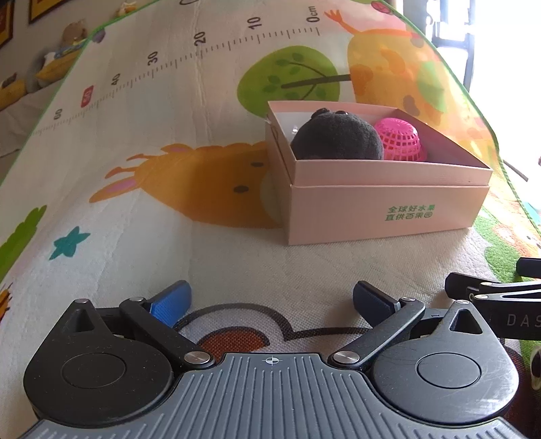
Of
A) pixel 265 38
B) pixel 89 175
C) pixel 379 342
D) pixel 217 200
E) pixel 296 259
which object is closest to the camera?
pixel 379 342

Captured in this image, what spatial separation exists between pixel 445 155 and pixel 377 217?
14.1cm

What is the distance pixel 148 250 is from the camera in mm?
176

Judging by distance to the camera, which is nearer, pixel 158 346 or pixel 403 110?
pixel 158 346

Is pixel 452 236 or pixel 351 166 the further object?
pixel 452 236

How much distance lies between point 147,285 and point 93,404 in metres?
0.125

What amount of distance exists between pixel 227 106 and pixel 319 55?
0.173 m

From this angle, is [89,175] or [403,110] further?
[403,110]

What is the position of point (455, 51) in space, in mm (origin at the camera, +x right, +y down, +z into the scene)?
(2007, -1878, 1705)

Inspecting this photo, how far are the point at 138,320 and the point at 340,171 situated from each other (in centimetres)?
13.6

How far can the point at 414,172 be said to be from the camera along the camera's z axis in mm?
158

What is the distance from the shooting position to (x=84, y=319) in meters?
0.075

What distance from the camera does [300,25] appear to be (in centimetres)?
33.1

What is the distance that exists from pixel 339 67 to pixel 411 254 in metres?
0.318

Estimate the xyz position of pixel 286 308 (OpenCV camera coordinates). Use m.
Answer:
(0.009, 0.052, 0.147)

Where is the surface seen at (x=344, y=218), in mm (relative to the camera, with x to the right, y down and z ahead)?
(52, -3, 175)

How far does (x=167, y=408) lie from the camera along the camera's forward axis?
0.041m

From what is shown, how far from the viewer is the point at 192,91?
366 millimetres

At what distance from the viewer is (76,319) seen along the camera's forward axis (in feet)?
0.234

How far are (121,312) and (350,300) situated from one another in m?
0.130

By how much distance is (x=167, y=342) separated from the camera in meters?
0.067

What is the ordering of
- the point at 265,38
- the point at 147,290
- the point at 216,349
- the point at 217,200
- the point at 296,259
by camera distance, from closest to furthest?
the point at 216,349 → the point at 147,290 → the point at 296,259 → the point at 217,200 → the point at 265,38

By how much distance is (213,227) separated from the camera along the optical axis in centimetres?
20.4
